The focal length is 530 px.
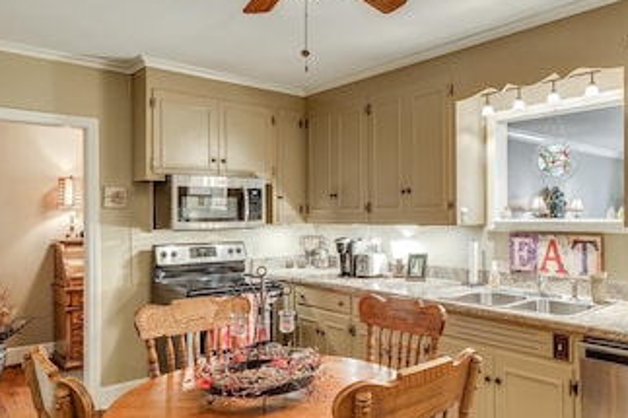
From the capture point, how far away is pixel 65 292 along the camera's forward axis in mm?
5359

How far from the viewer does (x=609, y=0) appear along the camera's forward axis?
8.32 ft

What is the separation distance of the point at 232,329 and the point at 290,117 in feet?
9.10

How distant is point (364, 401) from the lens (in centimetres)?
120

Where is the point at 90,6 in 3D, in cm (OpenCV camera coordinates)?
(-117, -109, 307)

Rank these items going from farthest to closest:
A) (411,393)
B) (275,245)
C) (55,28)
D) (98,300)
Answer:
(275,245)
(98,300)
(55,28)
(411,393)

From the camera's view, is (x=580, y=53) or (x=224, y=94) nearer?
(x=580, y=53)

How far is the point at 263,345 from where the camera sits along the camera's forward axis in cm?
224

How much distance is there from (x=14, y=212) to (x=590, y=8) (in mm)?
5284

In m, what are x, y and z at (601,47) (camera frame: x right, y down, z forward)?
(1.50, -0.84, 2.59)

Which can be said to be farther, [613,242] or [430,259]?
[430,259]

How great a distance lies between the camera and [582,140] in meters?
3.08

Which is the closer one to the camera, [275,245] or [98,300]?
[98,300]

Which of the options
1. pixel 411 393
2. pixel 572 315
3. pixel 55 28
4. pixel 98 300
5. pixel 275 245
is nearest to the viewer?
pixel 411 393

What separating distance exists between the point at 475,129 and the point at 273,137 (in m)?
1.80

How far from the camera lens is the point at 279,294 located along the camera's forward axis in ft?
13.6

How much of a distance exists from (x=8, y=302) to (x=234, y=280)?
254 centimetres

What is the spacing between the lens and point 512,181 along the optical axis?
3.49 m

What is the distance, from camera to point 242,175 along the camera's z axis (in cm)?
446

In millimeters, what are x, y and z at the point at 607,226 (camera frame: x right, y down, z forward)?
(1690, 102, 2847)

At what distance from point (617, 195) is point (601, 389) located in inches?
47.2

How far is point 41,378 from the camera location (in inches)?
56.3

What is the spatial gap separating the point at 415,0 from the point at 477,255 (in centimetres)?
173
